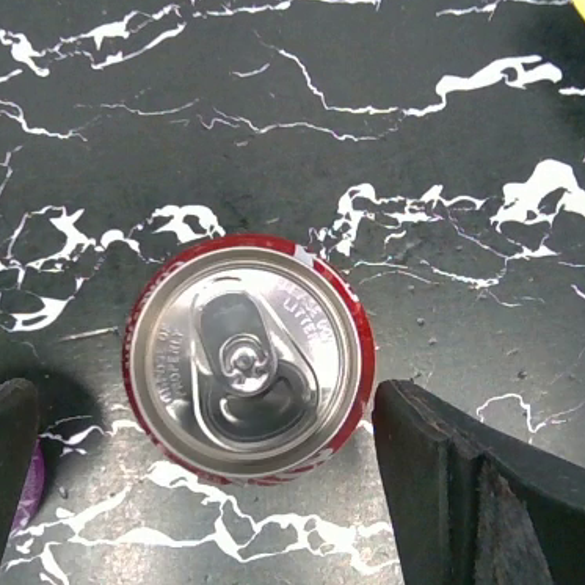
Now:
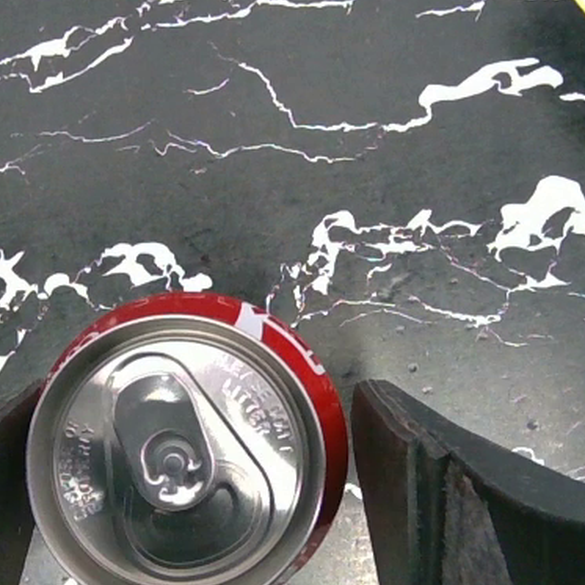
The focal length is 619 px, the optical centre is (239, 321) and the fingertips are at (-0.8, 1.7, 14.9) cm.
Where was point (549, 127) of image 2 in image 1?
[548, 117]
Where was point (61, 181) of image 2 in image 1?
[119, 148]
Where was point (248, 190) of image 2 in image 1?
[283, 162]
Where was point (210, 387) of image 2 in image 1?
[273, 304]
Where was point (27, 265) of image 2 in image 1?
[86, 222]
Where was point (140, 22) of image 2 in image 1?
[192, 10]
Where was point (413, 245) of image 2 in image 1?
[425, 215]
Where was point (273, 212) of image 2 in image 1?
[305, 182]
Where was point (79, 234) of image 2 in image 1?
[133, 196]
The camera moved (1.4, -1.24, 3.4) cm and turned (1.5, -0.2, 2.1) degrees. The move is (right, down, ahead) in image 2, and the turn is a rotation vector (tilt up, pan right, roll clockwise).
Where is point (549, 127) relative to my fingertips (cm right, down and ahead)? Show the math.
Match in image 1: (548, 117)
Lens distortion: small
Without the rotation = (548, 117) rotated by (-1.5, 0.2, -2.1) degrees = (541, 123)
Disparity in x = 541 - 549 = -8 px, too small to triangulate
Estimated depth ≈ 22.4 cm
Right of the camera = (x - centre x) × depth / focal length = (549 - 239) × 22.4 / 619 = 11.2 cm
Down from the camera = (y - centre y) × depth / focal length = (127 - 321) × 22.4 / 619 = -7.0 cm
Offset = (right, down, depth) - fingertips = (11.2, -7.0, 22.4) - (-0.8, 1.7, 14.9) = (12.0, -8.7, 7.5) cm
Between the fingers? no
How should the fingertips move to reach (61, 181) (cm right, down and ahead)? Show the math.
Match in image 1: (119, 148)
Lens distortion: small
Without the rotation = (119, 148) rotated by (-1.5, 0.2, -2.1) degrees = (116, 170)
Disparity in x = 116 - 61 = 55 px
Pixels from centre = 116 - 239 = -123 px
Depth = (focal length × move right - pixels from centre × move ahead) / disparity = (619 × 1.4 - (-123) × 3.4) / 55 = (866.6 - (-418.2)) / 55 = 1284.8 / 55 = 23.4 cm
Right of the camera = (x - centre x) × depth / focal length = (61 - 239) × 23.4 / 619 = -6.7 cm
Down from the camera = (y - centre y) × depth / focal length = (181 - 321) × 23.4 / 619 = -5.3 cm
Offset = (right, down, depth) - fingertips = (-6.7, -5.3, 23.4) - (-0.8, 1.7, 14.9) = (-5.9, -7.0, 8.5) cm
Between the fingers? no
